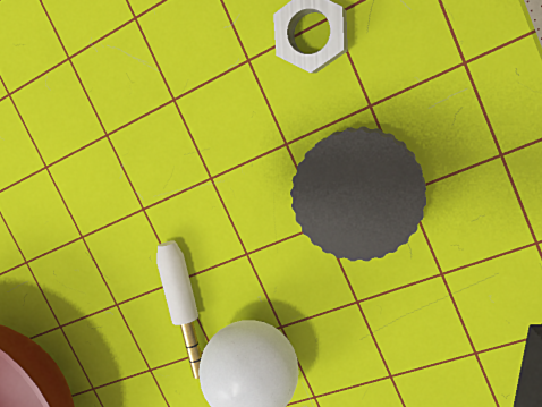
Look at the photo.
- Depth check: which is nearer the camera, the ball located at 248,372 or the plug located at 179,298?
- The ball
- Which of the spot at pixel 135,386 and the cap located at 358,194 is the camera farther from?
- The spot at pixel 135,386
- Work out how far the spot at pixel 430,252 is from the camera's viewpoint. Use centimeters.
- 21.7 centimeters
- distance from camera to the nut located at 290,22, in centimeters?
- 19.9 centimeters
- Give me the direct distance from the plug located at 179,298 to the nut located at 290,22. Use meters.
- 0.128 meters
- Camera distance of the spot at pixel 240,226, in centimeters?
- 23.5 centimeters
